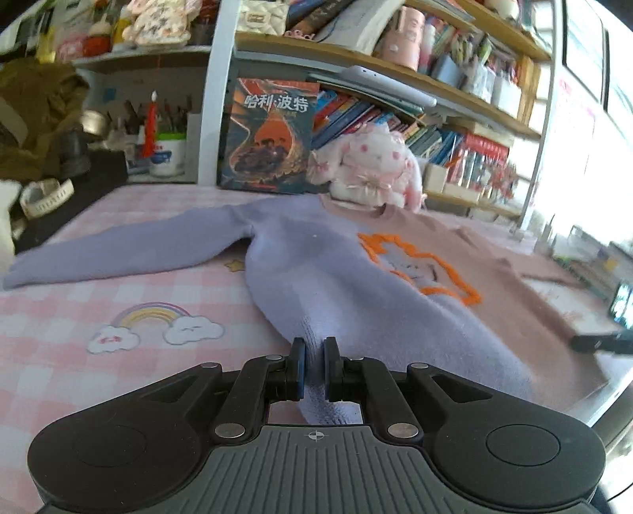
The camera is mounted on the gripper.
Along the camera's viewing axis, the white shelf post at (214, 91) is 46.0 cm out.
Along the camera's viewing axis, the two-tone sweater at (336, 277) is 23.0 cm out.
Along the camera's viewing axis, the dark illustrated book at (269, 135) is 50.9 cm out.
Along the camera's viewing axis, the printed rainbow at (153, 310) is 20.5 cm out.
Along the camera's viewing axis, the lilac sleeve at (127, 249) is 26.2 cm out.
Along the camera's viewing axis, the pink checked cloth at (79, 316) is 17.5 cm out.
